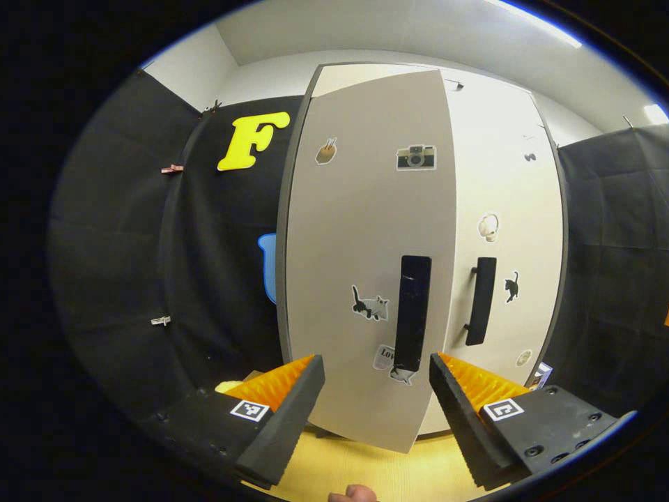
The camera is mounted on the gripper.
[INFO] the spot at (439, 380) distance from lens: 10.1 cm
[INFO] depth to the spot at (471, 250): 21.7 cm
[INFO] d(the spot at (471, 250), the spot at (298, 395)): 23.2 cm
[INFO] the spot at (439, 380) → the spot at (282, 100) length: 115.5 cm
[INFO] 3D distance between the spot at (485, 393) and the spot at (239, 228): 86.8 cm
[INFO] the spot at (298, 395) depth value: 9.3 cm
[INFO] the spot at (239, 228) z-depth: 79.8 cm
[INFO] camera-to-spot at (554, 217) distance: 21.8 cm
